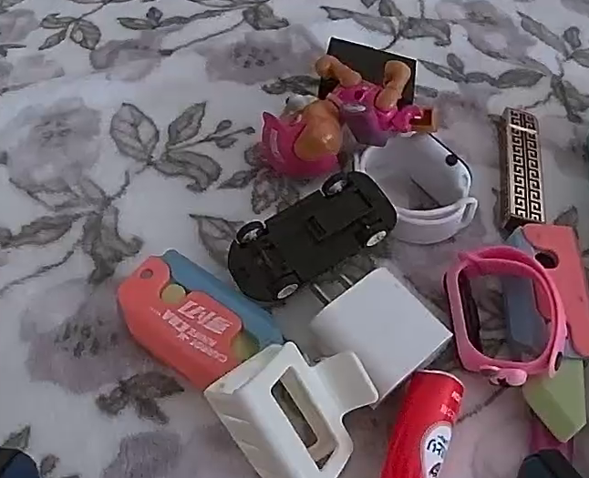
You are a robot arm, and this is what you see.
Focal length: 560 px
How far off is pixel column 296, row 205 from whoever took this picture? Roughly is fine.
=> About 10 inches.
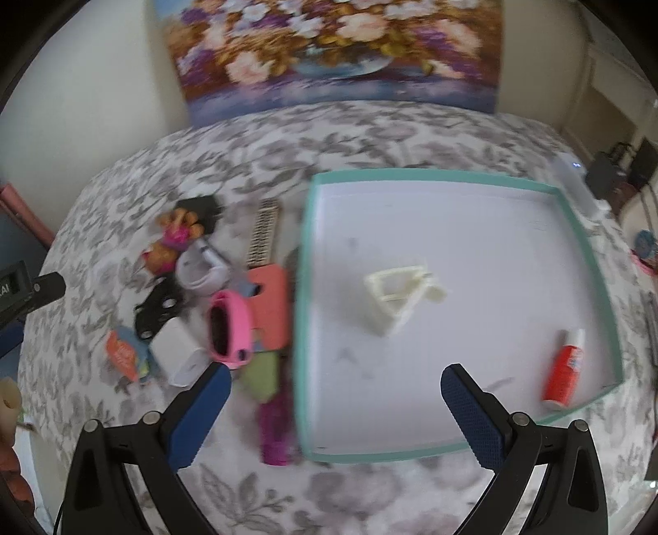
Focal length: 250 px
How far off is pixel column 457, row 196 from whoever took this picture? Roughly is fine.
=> About 9 inches.
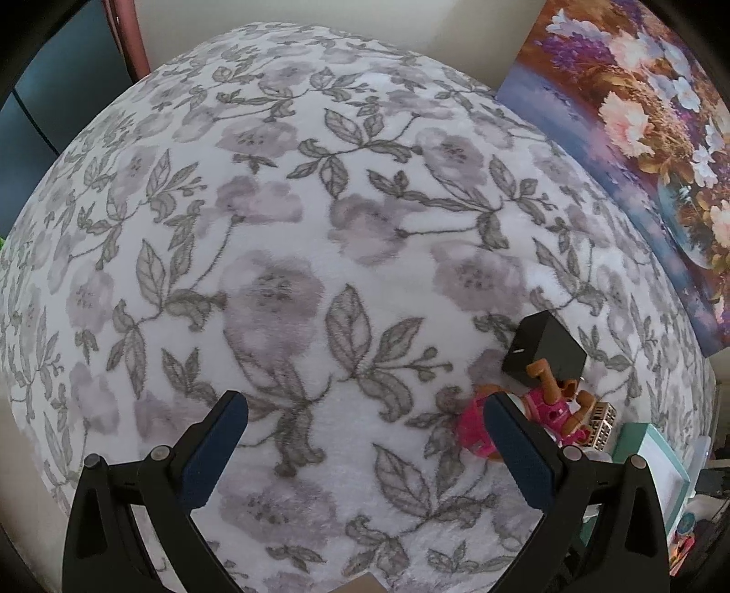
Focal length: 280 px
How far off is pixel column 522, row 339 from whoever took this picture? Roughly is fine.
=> About 6 inches.
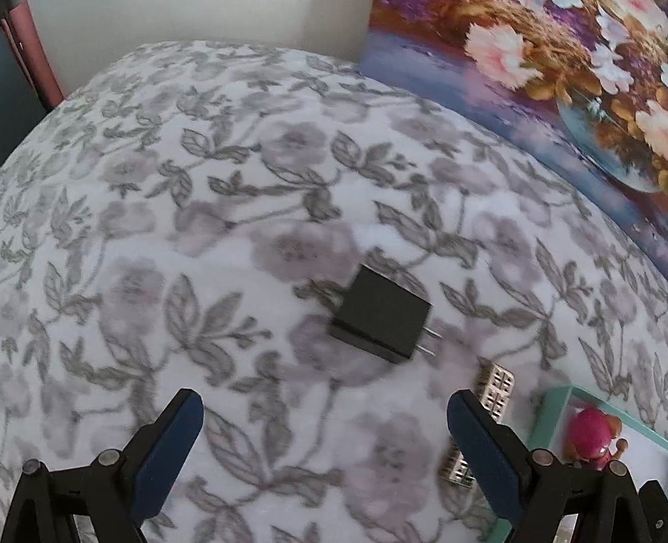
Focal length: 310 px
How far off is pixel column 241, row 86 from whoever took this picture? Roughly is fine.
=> About 12 inches.
